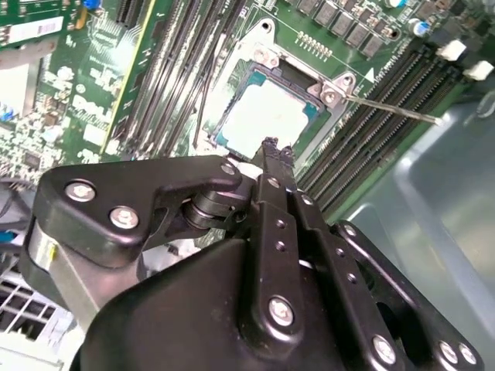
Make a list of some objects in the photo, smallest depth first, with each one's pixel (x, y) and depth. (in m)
1. black memory slot: [407, 60], 0.170 m
2. green circuit board: [92, 83], 0.188 m
3. black memory slot: [377, 122], 0.191 m
4. black memory slot: [370, 161], 0.206 m
5. white plastic grid: [32, 327], 0.228 m

